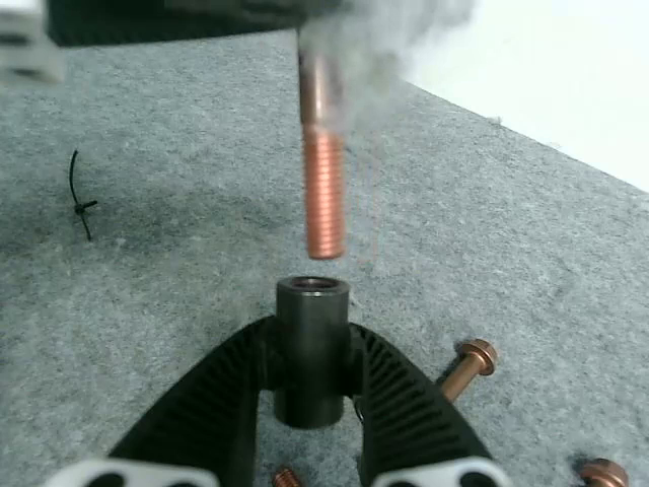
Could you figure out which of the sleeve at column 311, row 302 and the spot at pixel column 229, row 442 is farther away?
The sleeve at column 311, row 302
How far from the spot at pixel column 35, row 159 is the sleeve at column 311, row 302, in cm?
30.0 centimetres
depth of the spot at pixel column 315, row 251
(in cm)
9.6 centimetres
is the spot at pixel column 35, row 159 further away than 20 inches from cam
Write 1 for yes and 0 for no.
0
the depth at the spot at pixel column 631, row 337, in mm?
262 millimetres
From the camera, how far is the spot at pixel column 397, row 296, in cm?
26.2 centimetres
